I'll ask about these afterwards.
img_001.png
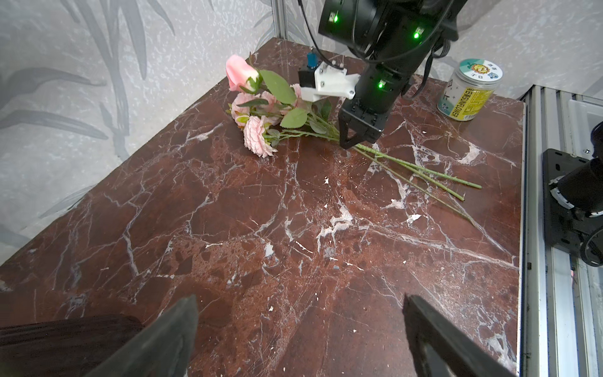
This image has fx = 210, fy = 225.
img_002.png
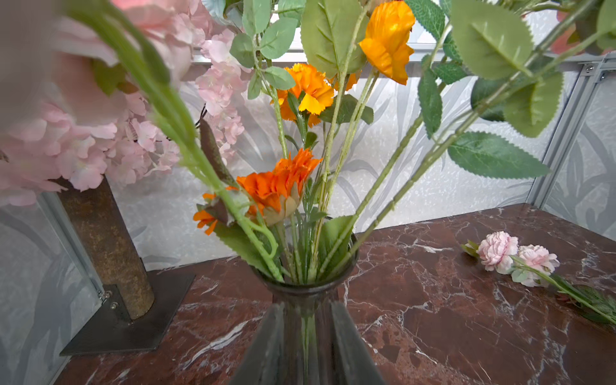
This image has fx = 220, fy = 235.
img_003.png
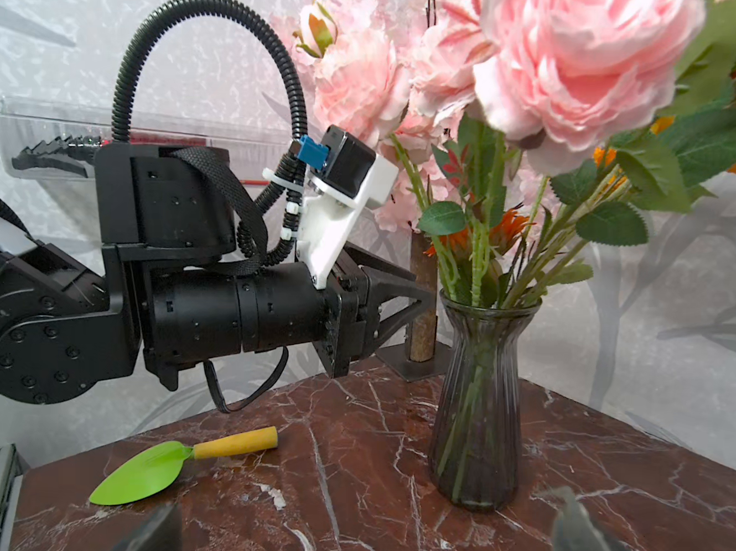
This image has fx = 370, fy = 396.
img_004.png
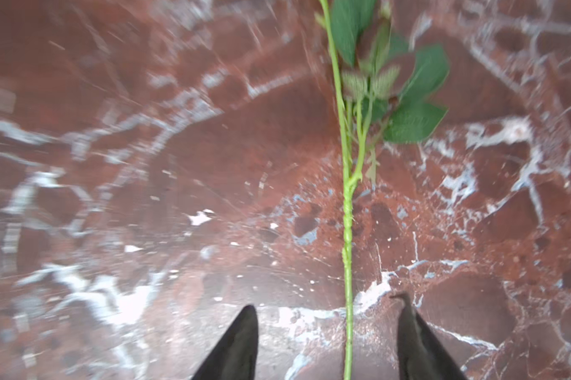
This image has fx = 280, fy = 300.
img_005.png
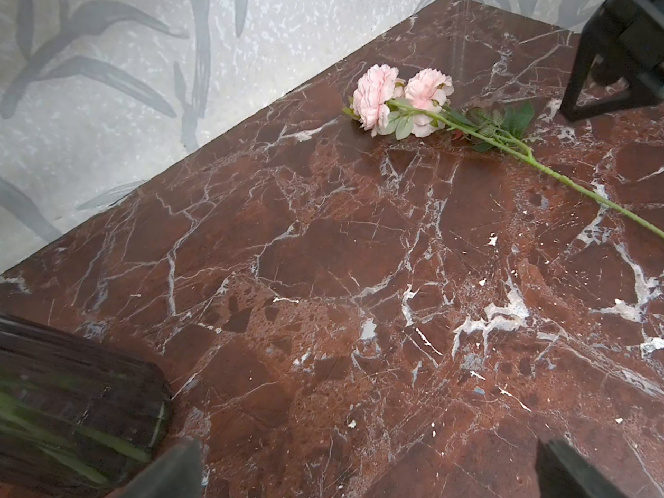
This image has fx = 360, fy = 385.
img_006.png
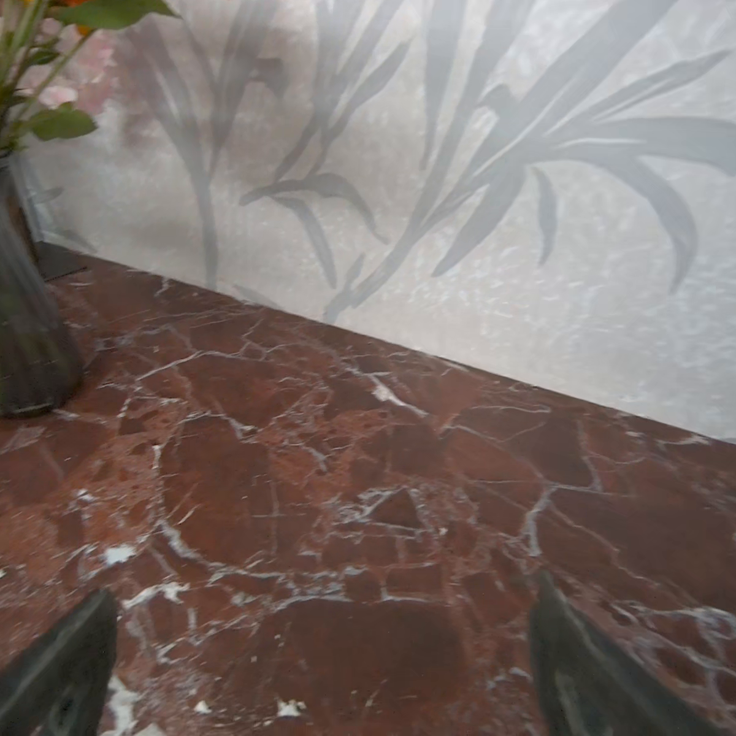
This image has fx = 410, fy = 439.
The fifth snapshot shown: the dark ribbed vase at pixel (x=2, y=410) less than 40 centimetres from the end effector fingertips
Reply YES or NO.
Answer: YES
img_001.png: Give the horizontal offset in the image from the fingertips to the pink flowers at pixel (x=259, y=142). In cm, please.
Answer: 7.5 centimetres left
